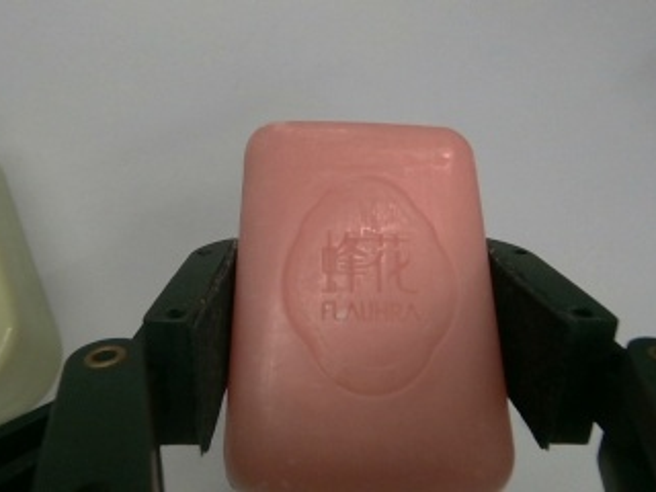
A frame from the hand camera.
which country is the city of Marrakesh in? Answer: Marrakesh is in Morocco.
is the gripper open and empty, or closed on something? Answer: It's closed on something, with a jaw pressed against each side.
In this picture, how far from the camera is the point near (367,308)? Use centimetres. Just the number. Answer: 8.0
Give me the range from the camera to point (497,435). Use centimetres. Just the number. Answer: 7.8
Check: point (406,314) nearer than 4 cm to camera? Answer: No.
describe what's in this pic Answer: A dark gripper is holding a pink bar of soap stamped with Chinese characters and Latin letters, with part of a pale yellowish object at the left edge.
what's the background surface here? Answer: a plain, light grey surface
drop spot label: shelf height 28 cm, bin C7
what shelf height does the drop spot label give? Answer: 28 cm
